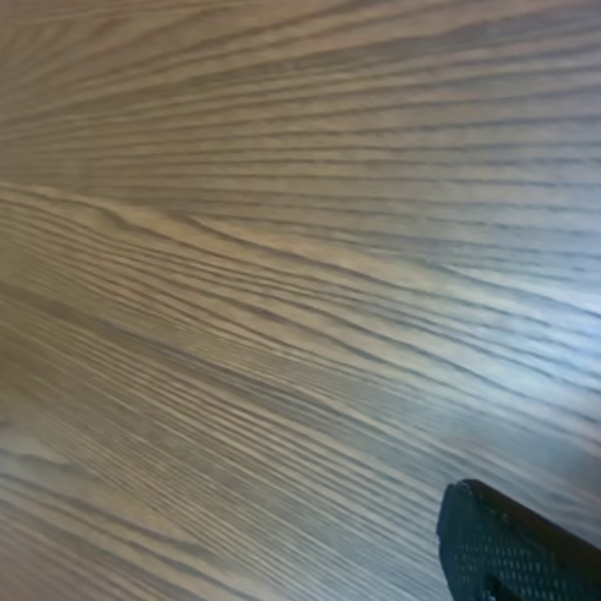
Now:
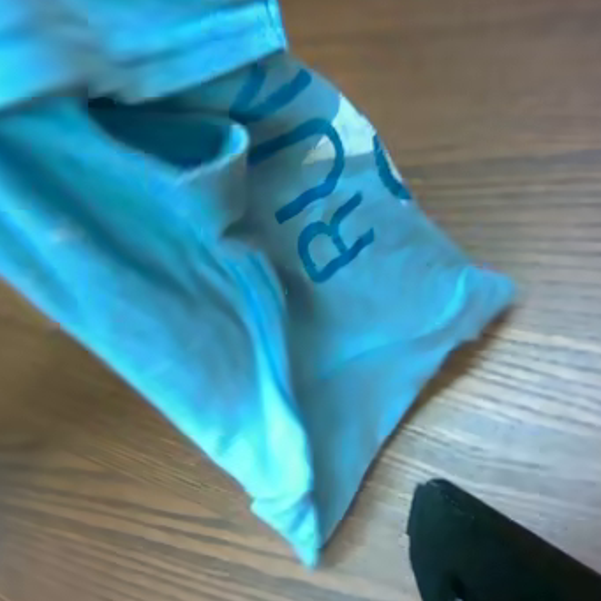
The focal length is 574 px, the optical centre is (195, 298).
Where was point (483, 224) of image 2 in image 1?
[590, 119]
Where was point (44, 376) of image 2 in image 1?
[8, 343]
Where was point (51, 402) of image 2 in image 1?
[16, 376]
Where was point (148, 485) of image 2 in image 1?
[116, 489]
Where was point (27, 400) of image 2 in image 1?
out of view
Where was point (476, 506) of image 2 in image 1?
on the gripper
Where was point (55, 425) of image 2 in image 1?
[20, 404]
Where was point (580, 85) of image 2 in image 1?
out of view
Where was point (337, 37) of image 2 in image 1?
out of view
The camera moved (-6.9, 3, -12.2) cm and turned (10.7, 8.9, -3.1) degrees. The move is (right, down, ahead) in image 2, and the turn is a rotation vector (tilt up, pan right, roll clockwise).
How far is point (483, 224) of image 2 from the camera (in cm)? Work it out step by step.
In image 1: (590, 119)
Lens distortion: small
With the camera's turn undone = (590, 119) rotated by (-10.7, -8.9, 3.1) degrees = (465, 258)
Disparity in y = 258 - 224 = 34 px
Pixels from centre = 258 - 298 = -40 px
Depth = (focal length * move down - pixels from centre * move ahead) / disparity = (574 * 3 - (-40) * (-12.2)) / 34 = (1722 - 488) / 34 = 1234 / 34 = 36.3 cm
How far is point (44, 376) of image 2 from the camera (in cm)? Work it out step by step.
In image 1: (8, 343)
Lens distortion: small
With the camera's turn undone = (8, 343) rotated by (-10.7, -8.9, 3.1) degrees = (-111, 447)
Disparity in x = -111 - 44 = -155 px
Pixels from centre = -111 - 195 = -306 px
Depth = (focal length * move right - pixels from centre * move ahead) / disparity = (574 * (-6.9) - (-306) * (-12.2)) / (-155) = (-3960.6 - 3733.2) / (-155) = -7693.8 / (-155) = 49.6 cm
